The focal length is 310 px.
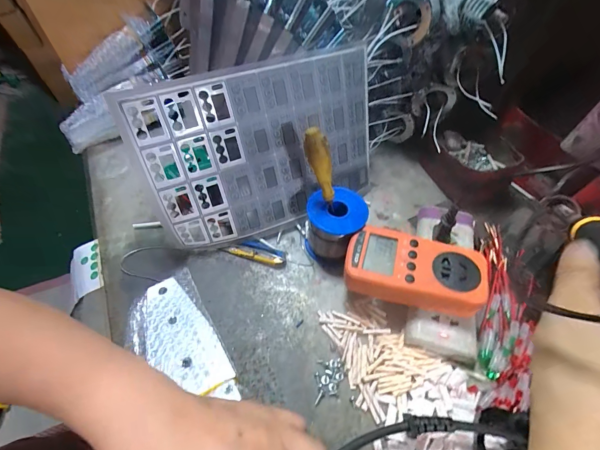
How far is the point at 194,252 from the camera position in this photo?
1.211 feet

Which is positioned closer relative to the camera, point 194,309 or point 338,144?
point 194,309

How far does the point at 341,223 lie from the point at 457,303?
0.427 ft

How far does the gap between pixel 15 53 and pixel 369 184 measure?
2150 mm

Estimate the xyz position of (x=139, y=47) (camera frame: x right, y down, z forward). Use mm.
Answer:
(-253, -278, 487)

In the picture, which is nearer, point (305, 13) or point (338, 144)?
point (305, 13)

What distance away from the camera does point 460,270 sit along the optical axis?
29.0 centimetres

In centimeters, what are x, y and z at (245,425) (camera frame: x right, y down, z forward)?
(-3.3, 12.3, 19.0)

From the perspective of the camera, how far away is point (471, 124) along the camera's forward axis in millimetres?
447

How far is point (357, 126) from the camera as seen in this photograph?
38.0cm

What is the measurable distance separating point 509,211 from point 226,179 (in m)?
0.357

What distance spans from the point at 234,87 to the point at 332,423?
32.0cm

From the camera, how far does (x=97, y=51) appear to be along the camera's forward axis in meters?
0.488

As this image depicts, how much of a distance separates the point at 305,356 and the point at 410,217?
0.743 ft

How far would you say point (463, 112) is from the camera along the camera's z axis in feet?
1.439

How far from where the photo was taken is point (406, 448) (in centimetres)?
25.4

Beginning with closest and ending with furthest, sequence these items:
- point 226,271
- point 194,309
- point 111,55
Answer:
point 194,309, point 226,271, point 111,55

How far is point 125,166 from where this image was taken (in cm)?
45.5

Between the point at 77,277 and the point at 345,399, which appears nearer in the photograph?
the point at 345,399

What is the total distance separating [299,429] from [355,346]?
0.361 feet

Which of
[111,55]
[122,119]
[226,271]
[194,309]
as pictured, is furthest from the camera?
[111,55]

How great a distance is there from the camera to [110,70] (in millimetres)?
492

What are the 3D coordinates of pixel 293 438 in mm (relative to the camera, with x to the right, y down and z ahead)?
(-4, 136, 198)
